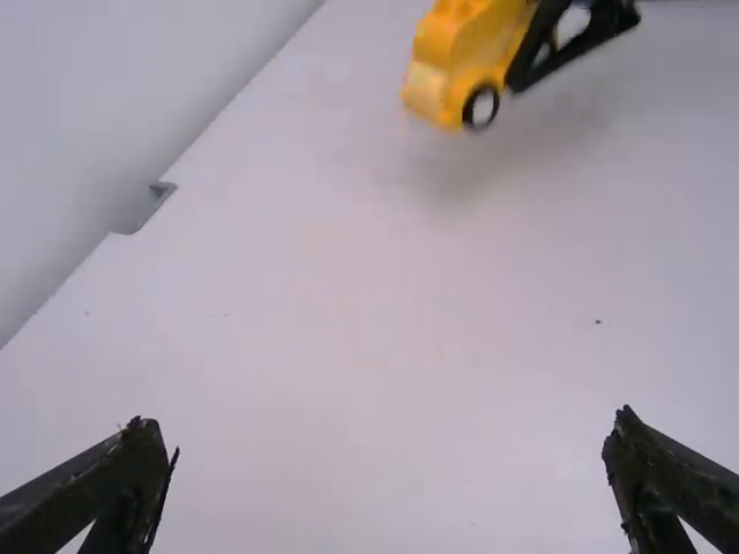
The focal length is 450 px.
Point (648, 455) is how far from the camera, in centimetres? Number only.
8.0

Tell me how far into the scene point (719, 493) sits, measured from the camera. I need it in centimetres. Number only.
6.4

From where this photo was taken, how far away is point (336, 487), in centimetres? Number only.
22.7

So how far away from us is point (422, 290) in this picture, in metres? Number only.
0.287

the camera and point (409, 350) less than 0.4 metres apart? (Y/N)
Y.

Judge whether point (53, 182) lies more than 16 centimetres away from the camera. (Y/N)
Y.

